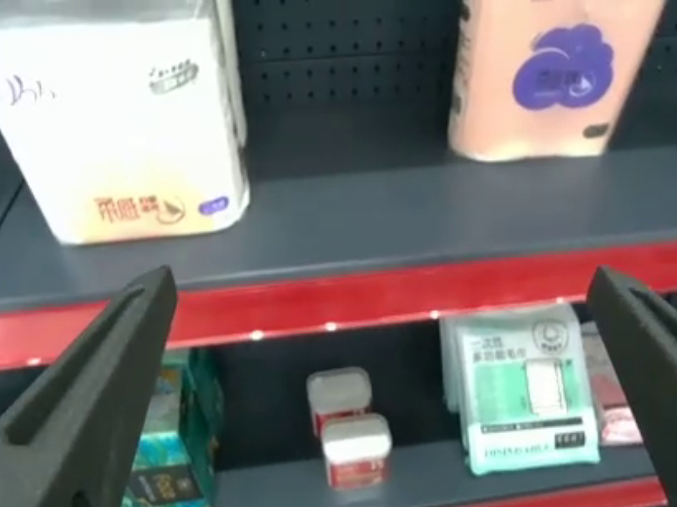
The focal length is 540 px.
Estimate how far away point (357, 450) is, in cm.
66.7
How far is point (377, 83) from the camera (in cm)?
60.7
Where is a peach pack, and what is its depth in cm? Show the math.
Position in the image: (555, 75)
Opposite edges: (454, 80), (634, 80)
Apparent size = 634 − 454 = 180 px
Actual size ≈ 15.5 cm
Depth = focal length × actual size / apparent size = 540 × 15.5 / 180 = 46.5 cm
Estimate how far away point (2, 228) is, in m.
0.453
